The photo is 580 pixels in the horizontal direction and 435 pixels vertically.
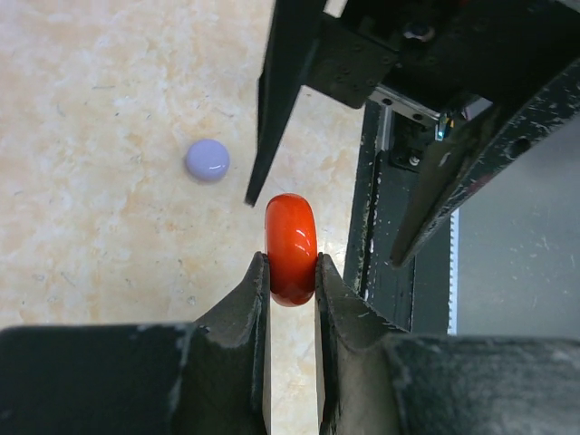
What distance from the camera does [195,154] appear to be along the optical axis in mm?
401

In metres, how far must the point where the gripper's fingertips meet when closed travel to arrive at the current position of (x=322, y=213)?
0.299

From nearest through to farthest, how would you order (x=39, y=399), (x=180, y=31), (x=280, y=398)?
(x=39, y=399), (x=280, y=398), (x=180, y=31)

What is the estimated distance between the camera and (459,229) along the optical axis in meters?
0.492

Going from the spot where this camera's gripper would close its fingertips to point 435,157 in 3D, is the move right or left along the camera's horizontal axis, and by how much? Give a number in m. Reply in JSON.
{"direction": "right", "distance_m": 0.075}

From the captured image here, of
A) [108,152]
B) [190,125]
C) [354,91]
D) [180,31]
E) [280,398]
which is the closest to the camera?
[354,91]

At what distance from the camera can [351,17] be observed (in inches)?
6.35

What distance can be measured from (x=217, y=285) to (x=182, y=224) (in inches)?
3.11

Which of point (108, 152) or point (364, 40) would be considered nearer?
point (364, 40)

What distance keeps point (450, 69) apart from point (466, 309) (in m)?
0.385

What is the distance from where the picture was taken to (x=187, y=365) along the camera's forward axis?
41 mm

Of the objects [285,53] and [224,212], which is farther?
[224,212]

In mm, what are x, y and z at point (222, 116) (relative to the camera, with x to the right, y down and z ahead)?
(-92, -129, 449)

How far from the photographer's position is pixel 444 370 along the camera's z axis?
31mm

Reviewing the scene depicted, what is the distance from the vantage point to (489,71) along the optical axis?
14.7 cm

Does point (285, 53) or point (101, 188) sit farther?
point (101, 188)

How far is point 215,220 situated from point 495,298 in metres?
0.382

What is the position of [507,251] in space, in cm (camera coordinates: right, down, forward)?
(30.6, 4.8, 50.4)

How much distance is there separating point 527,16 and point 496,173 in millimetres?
60

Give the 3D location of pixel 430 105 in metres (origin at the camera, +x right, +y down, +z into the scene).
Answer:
(0.075, -0.063, 0.196)

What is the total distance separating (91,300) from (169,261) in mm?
82

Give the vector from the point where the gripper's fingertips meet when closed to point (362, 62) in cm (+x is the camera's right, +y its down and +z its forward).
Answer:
(3.2, -9.4, 2.1)

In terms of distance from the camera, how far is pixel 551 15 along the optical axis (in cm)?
12.0

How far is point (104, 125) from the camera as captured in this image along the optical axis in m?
0.402

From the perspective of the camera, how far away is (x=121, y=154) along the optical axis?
1.304ft

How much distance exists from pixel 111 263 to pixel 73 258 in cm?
3.6

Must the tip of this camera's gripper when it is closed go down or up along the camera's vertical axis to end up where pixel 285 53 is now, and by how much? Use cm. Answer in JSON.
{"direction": "up", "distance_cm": 8.5}
